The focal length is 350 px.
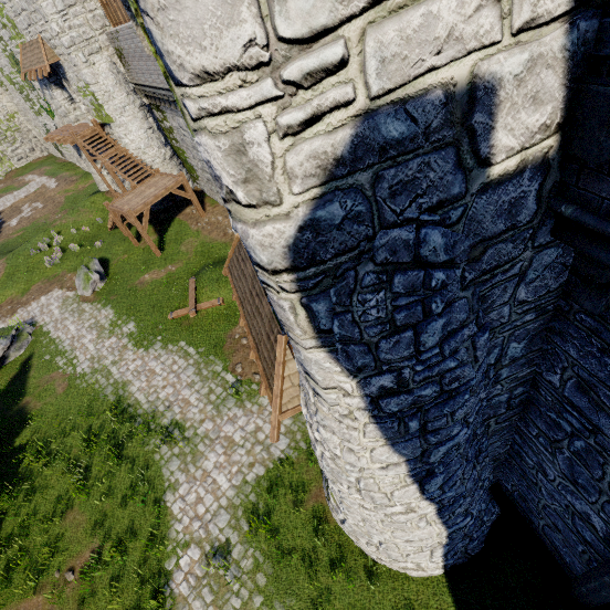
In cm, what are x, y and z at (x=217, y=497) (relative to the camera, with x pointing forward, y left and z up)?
(1075, 274, -598)

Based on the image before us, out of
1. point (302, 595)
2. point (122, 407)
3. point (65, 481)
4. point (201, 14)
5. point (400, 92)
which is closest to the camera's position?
point (201, 14)

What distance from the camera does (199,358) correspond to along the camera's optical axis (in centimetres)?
1507

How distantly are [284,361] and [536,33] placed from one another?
18.5 ft

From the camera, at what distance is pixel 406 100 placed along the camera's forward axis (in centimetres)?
233

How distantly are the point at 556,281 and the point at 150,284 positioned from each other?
64.6 feet

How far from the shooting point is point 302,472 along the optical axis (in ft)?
34.9

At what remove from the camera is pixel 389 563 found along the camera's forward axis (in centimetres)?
833

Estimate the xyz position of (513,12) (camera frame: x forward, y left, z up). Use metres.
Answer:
(2.24, -1.27, 1.78)

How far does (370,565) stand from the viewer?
8.67 meters

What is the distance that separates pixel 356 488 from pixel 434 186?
496cm

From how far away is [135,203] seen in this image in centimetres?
2024

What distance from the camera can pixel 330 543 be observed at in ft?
30.2

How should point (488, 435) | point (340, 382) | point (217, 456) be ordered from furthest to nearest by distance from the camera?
point (217, 456) > point (488, 435) > point (340, 382)

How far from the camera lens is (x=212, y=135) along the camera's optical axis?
85.2 inches

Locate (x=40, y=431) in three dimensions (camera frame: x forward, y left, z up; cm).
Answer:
(1455, 1129, -539)

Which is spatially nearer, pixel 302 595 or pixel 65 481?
pixel 302 595

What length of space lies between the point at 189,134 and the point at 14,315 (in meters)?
14.6

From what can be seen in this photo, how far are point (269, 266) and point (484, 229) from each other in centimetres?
202

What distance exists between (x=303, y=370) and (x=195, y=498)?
882cm

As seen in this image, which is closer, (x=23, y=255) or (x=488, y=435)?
(x=488, y=435)

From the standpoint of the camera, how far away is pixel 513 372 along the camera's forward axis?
5.45 m

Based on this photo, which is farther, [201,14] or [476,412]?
[476,412]
